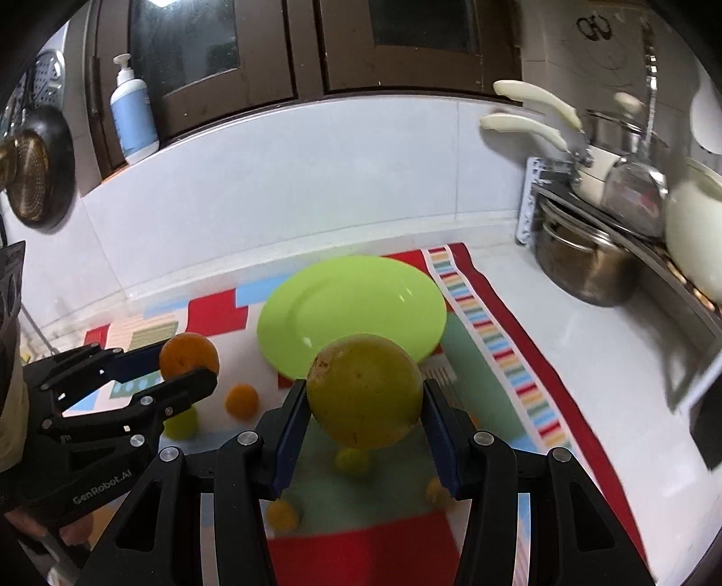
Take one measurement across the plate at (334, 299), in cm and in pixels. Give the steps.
Real size ~ 22.2 cm
Edge pixels: (257, 326), (444, 299)
Size in the image = sqrt((444 - 257)**2 + (326 - 299)**2) = 189 px
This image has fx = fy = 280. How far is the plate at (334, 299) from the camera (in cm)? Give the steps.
Distance from the camera = focal length * real size / size in the image = 280 * 22.2 / 189 = 32.9 cm
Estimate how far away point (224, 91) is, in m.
0.271
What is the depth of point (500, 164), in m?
0.366
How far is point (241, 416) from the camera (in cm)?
23.0
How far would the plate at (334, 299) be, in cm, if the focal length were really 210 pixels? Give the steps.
Distance from the camera = focal length * real size / size in the image = 210 * 22.2 / 189 = 24.7 cm
